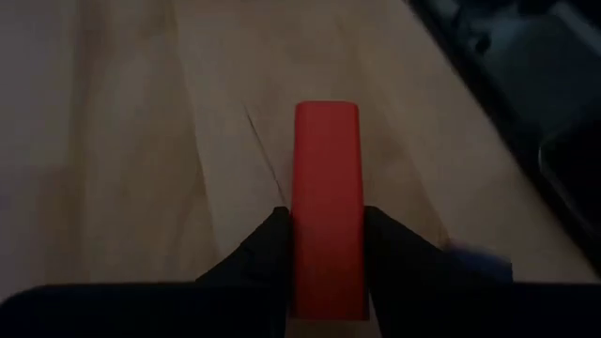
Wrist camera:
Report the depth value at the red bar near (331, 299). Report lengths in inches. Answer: 3.5 in.
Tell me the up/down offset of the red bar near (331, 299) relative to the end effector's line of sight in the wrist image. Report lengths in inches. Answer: 0.4 in down.
